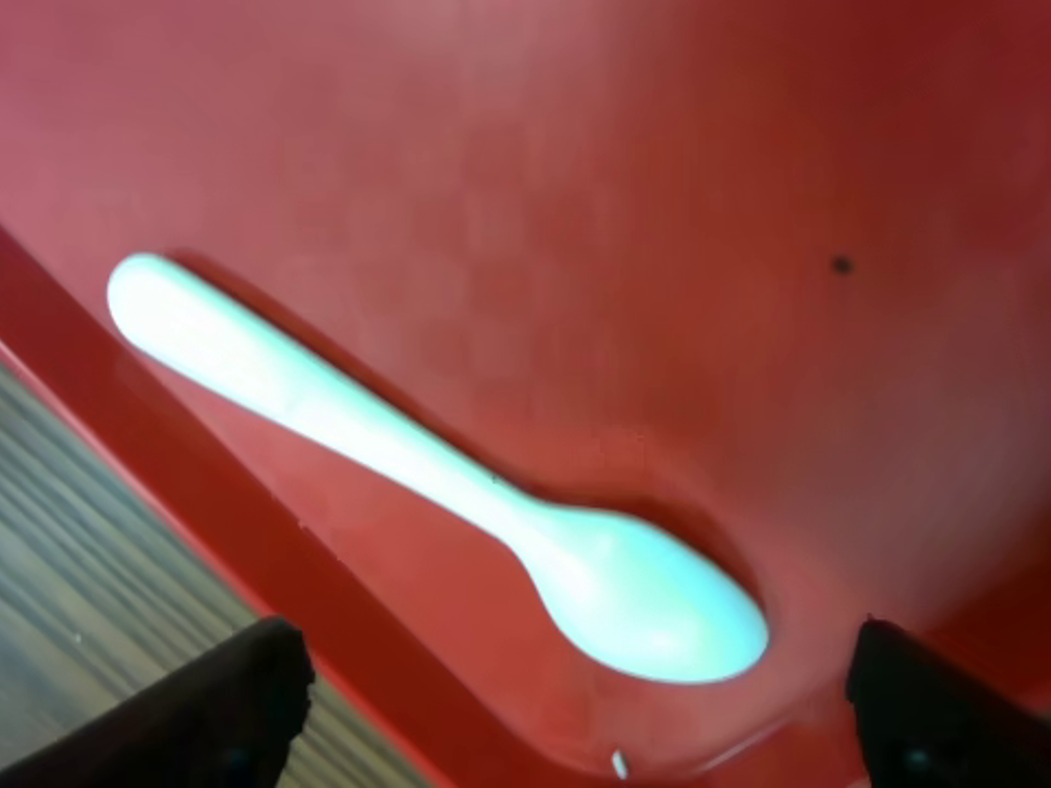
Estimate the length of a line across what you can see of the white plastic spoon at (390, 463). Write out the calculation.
Physical size ≈ 16.4 cm
Edge pixels: (109, 309), (754, 664)
Size in pixels = √((754 - 109)² + (664 - 309)²) = 736 px
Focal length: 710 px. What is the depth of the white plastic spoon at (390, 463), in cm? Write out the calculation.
Depth = focal length · physical size / size in pixels = 710 · 16.4 / 736 = 15.8 cm
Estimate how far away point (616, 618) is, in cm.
15.3
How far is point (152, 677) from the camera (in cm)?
19.4
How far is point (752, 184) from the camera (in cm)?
12.7
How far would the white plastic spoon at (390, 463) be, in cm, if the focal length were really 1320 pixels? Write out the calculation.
Depth = focal length · physical size / size in pixels = 1320 · 16.4 / 736 = 29.4 cm
